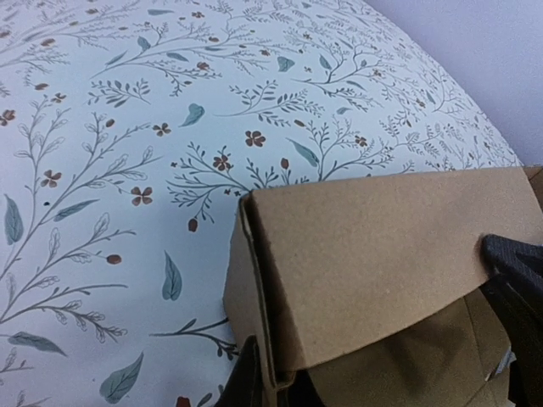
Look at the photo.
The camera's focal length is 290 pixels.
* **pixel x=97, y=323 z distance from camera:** 11.9 cm.
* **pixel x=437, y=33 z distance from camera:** 51.7 cm.
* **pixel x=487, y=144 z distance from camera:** 38.9 cm.
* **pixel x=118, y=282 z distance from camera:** 13.3 cm.
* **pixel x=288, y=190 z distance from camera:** 8.3 cm.
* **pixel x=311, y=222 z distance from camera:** 7.8 cm.
